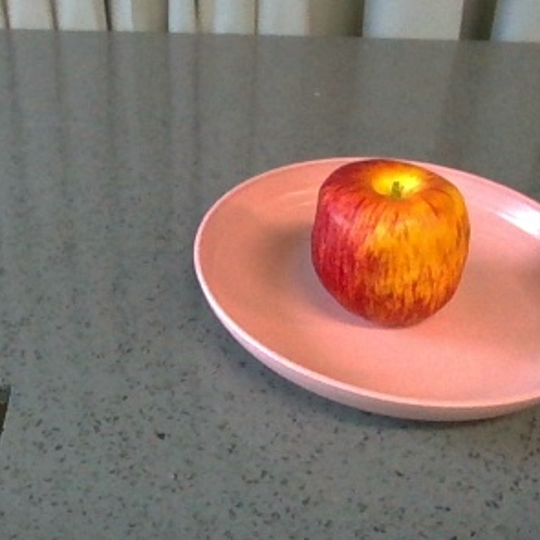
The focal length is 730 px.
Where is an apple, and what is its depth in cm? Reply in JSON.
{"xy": [392, 229], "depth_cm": 29.7}
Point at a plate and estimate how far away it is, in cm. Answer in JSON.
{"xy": [529, 323], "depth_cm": 33.1}
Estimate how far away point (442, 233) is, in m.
0.300
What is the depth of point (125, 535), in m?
0.241
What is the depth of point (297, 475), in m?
0.264
